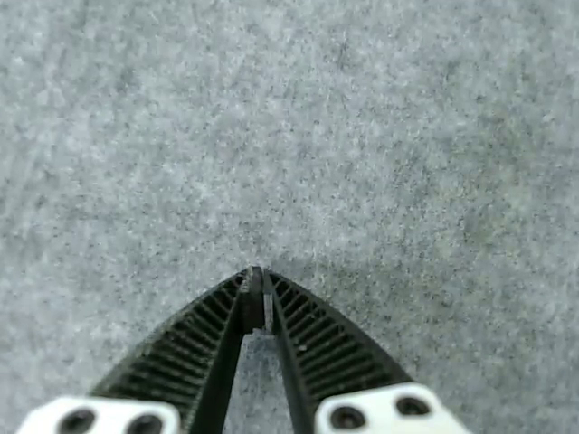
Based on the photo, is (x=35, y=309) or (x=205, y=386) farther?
(x=35, y=309)

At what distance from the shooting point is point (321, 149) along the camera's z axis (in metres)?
0.137

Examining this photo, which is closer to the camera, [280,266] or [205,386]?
[205,386]

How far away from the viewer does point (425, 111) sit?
139mm

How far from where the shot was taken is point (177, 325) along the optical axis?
0.099 meters

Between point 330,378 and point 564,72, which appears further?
point 564,72

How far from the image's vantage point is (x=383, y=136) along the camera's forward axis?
0.453 ft

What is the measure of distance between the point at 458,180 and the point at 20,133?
0.145 meters

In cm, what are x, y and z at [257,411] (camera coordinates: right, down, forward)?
(-0.7, 6.2, 12.8)

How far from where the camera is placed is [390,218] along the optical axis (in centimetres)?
13.6

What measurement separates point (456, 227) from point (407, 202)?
0.059 feet

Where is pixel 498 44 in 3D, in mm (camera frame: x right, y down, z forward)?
(76, -58, 142)

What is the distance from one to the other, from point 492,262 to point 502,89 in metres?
0.059

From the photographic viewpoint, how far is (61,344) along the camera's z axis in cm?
12.9

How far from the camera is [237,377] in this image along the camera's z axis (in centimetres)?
12.8

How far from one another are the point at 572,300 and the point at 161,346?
131 millimetres

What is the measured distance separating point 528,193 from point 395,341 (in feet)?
0.218

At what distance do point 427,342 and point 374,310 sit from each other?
2.0 centimetres

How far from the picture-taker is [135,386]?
0.080 metres

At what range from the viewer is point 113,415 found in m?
0.070

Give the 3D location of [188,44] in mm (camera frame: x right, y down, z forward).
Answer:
(-30, -57, 139)
